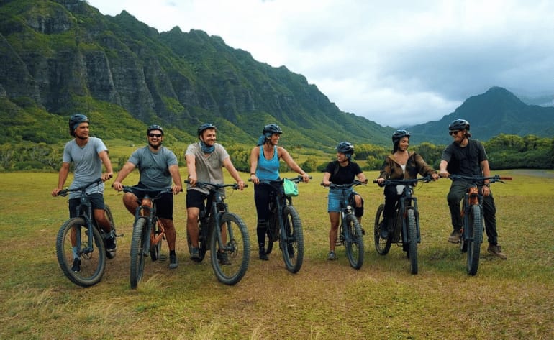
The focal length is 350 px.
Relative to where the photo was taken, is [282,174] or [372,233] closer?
[372,233]

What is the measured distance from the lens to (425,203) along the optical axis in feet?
59.2

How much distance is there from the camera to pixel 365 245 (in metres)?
8.67

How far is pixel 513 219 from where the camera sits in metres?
12.0

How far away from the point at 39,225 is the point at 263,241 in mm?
10078

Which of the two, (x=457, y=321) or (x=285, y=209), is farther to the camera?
(x=285, y=209)

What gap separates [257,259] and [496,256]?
475 cm

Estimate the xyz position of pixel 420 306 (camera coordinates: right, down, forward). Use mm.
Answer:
(1847, 1759, 4445)

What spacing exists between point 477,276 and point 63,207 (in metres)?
19.6

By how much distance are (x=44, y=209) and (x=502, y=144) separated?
76009mm

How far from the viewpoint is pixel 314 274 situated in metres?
6.07

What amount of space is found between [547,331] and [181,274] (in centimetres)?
520

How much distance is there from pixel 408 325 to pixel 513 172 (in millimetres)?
51778

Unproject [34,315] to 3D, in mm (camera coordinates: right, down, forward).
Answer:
(-3134, 1881, 4473)

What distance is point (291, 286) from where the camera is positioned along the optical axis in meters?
5.38

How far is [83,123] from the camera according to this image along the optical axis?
6207 millimetres

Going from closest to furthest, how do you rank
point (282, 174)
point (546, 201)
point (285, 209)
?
point (285, 209) → point (546, 201) → point (282, 174)

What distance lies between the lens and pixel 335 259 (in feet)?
23.6

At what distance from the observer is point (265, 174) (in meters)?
6.86

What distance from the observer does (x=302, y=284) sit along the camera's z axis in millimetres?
5473

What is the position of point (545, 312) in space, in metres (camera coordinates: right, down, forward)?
(3.19, 1.69, 4.11)

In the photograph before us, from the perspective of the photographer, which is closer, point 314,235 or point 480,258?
point 480,258

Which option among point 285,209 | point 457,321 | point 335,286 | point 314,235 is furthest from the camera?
point 314,235
